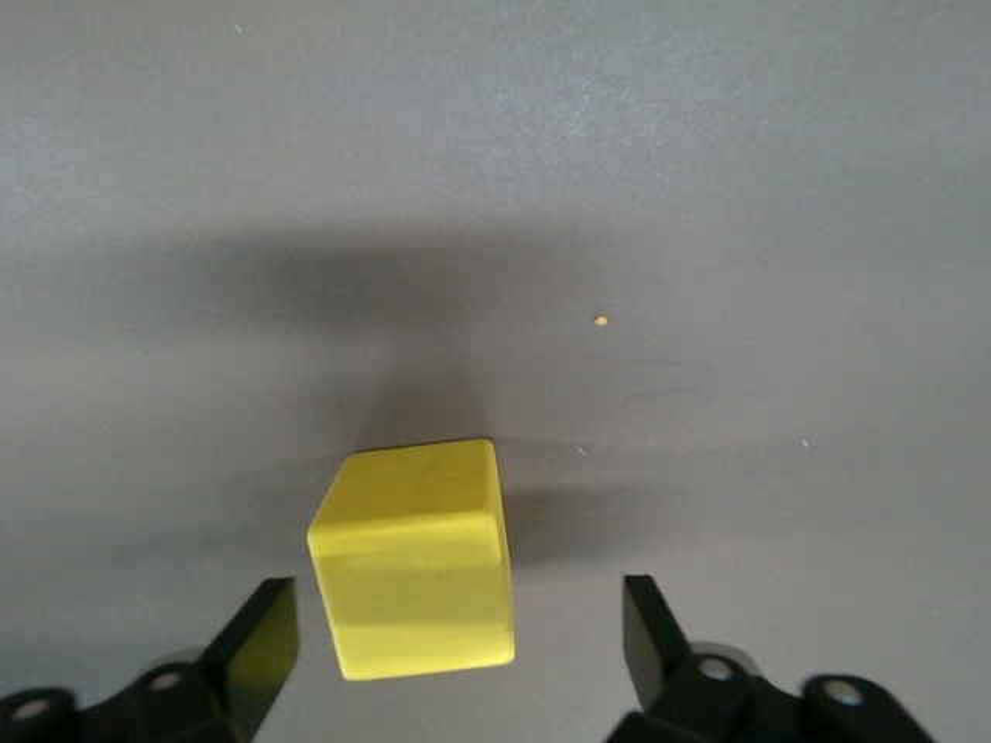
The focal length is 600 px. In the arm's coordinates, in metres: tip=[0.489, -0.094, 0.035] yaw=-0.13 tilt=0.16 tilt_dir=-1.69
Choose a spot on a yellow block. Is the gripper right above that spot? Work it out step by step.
Yellow block: pixel (415, 558)
Where the gripper would land: (459, 591)
Error right in the picture: about -0.010 m
Error up in the picture: about 0.016 m
Picture right, in the arm's axes = (cos(yaw), sin(yaw)) = (cos(-0.13), sin(-0.13)) = (0.992, -0.130)
Picture up, in the arm's axes = (-sin(yaw), cos(yaw)) = (0.130, 0.992)
Move = error right * picture right + error up * picture up = -0.010 * (0.992, -0.130) + 0.016 * (0.130, 0.992) = (-0.008, 0.017) m
Goal = tip + move = (0.489, -0.094) + (-0.008, 0.017) = (0.481, -0.077) m
Length of the move = sqrt((-0.008)^2 + 0.017^2) = 0.019 m
Lined up (within 0.02 m)? 0.019 < 0.02, so yes
